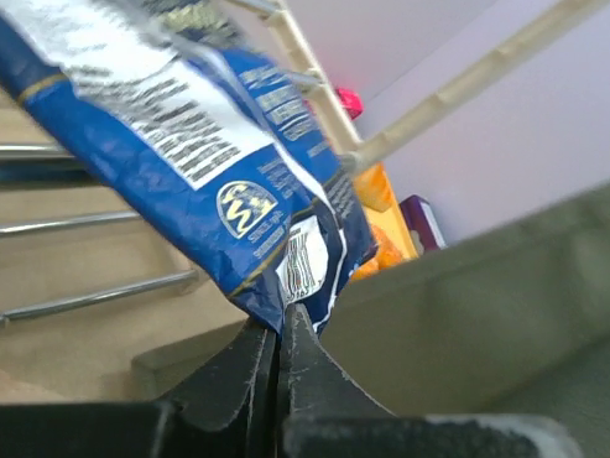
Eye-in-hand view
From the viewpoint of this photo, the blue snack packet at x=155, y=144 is 5 in away.
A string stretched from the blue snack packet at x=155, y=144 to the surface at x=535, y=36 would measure 8 in.
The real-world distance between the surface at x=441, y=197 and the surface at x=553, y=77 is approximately 10 in.
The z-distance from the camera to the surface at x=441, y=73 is 31 in.
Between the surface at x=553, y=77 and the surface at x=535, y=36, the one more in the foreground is the surface at x=535, y=36.
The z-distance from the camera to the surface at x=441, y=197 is 32 in.
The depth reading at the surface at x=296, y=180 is 6 in.
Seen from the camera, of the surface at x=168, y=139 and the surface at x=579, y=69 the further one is the surface at x=579, y=69.
